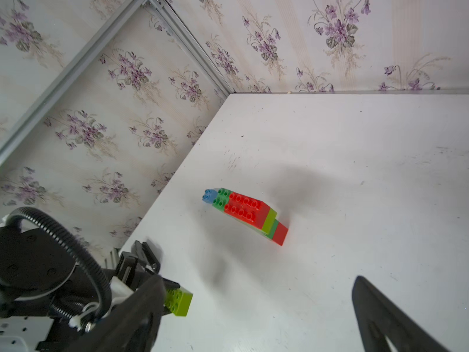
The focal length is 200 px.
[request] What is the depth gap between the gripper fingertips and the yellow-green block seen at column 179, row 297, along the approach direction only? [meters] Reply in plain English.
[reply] Ignoring sideways offset, the yellow-green block seen at column 179, row 297 is ahead of the fingertips along the gripper's pointing direction by 0.136 m.
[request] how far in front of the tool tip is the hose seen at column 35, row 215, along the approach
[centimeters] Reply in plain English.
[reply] Only counting the approach direction, the hose seen at column 35, row 215 is forward of the fingertip plane by 7.8 cm.
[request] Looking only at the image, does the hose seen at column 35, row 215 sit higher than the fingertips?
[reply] Yes.
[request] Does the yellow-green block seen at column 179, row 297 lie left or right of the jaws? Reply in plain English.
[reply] Relative to the end effector, the yellow-green block seen at column 179, row 297 falls on the left.
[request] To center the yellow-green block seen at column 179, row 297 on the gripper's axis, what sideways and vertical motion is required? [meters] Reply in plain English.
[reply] To center the yellow-green block seen at column 179, row 297 on the tool axis, the gripper moves 0.119 m to the left and 0.214 m down.
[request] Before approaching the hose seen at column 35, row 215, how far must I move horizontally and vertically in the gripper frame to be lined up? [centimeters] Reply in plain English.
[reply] To center the hose seen at column 35, row 215 on the tool axis, the gripper moves 19.6 cm to the left and 2.1 cm down.
